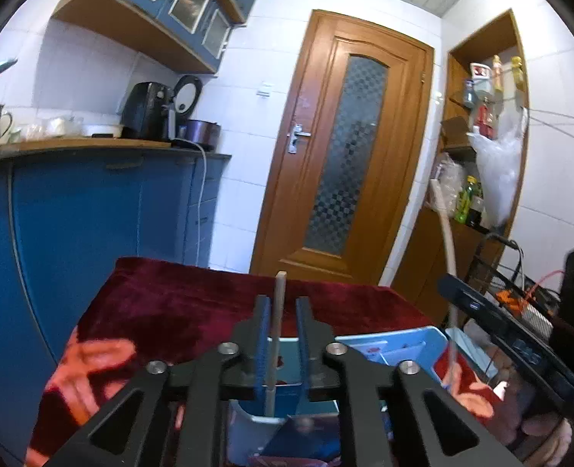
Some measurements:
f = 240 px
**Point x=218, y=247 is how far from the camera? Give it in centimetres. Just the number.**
154.3

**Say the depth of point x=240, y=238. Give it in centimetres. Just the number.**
151.5

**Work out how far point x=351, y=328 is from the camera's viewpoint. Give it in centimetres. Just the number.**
34.3

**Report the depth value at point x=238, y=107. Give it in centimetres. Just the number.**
128.7

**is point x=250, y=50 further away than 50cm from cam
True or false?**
true

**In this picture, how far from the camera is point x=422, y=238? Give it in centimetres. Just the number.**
112.0

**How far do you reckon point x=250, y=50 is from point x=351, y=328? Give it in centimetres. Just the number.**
159.3

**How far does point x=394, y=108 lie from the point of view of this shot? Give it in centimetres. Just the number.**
118.9

